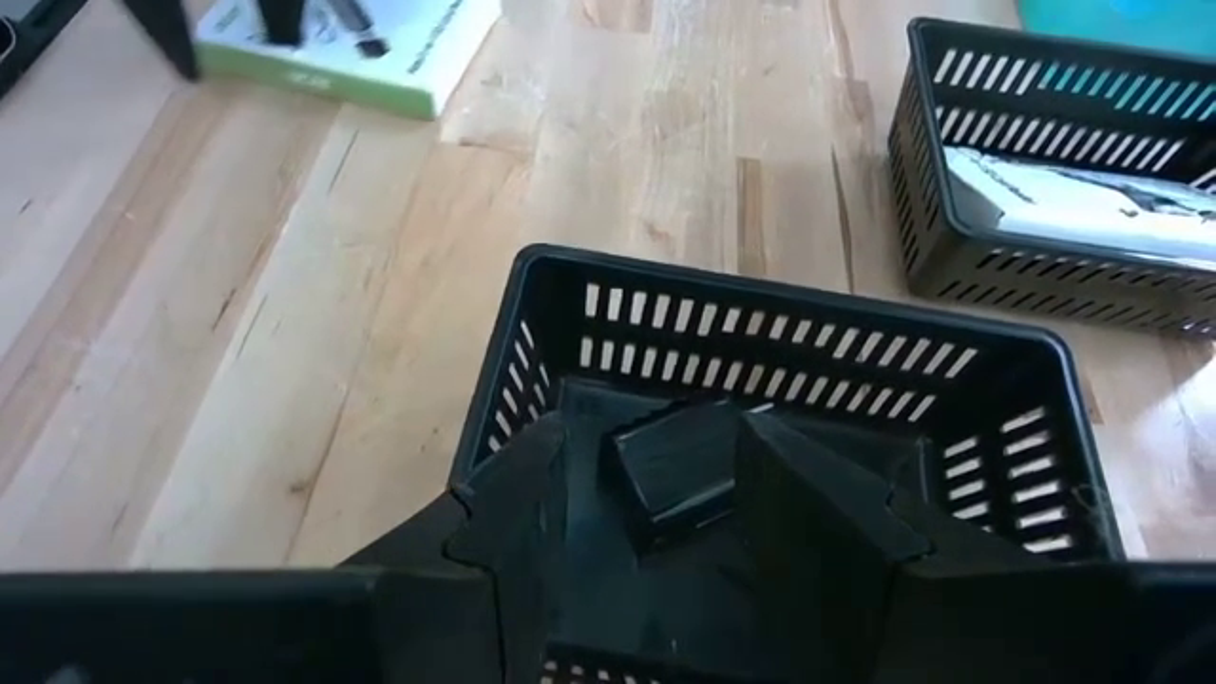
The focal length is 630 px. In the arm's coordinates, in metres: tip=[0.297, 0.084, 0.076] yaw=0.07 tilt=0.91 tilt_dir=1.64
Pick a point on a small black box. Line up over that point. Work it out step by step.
Small black box: at (677, 472)
Going straight down, the gripper lands at: (641, 558)
Gap right in the picture: about 0.009 m
Gap up in the picture: about 0.017 m
Picture right, in the arm's axes = (cos(yaw), sin(yaw)) = (cos(0.07), sin(0.07)) = (0.998, 0.070)
Picture up, in the arm's axes = (-sin(yaw), cos(yaw)) = (-0.070, 0.998)
Move = gap right * picture right + gap up * picture up = 0.009 * (0.998, 0.070) + 0.017 * (-0.070, 0.998) = (0.008, 0.018) m
Goal = tip + move = (0.297, 0.084) + (0.008, 0.018) = (0.305, 0.102) m
Distance to move = sqrt(0.008^2 + 0.018^2) = 0.01970 m
Already lined up (within 0.02 m)? 0.01970 < 0.02, so yes
